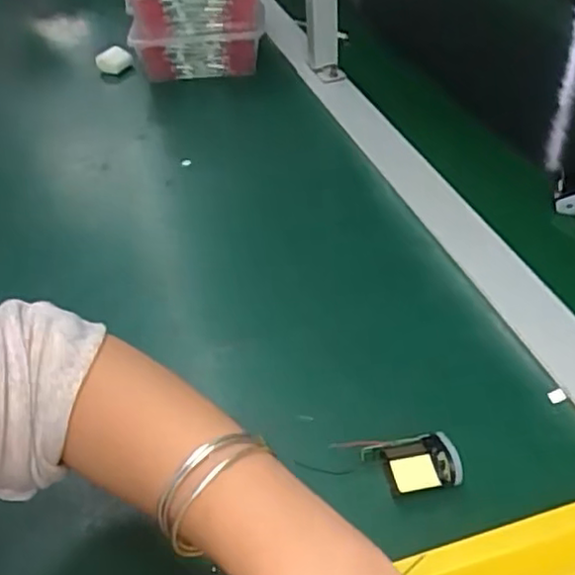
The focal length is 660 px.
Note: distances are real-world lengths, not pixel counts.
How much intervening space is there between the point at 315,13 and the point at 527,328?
73.0 centimetres

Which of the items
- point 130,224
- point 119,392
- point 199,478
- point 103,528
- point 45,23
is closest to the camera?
point 199,478

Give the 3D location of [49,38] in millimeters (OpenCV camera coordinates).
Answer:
(-374, -388, 1051)

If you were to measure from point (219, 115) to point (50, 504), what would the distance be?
0.477 meters

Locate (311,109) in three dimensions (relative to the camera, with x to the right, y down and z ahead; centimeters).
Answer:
(2.5, -18.9, 72.1)

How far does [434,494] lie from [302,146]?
39.2 cm

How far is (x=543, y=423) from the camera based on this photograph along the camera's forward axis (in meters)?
0.425

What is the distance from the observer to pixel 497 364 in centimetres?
46.0

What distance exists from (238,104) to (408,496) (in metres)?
0.510

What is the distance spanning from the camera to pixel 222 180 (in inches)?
25.64

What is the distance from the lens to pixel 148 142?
0.718m

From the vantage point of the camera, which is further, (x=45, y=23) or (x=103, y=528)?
(x=45, y=23)

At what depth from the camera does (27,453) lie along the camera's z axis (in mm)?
287

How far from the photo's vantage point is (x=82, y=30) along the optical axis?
1.014m

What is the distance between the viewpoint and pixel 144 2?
0.771 meters

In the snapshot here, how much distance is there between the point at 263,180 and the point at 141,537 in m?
0.364

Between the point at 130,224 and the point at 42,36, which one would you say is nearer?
the point at 130,224

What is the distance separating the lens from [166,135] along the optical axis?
2.359 feet

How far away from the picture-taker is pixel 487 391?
446 millimetres

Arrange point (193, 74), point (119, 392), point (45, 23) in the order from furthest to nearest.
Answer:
point (45, 23) > point (193, 74) > point (119, 392)

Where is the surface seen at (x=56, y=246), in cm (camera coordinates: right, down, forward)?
(-23.1, -3.9, 65.4)

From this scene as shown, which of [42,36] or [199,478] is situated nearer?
[199,478]

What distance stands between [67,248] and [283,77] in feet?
1.097
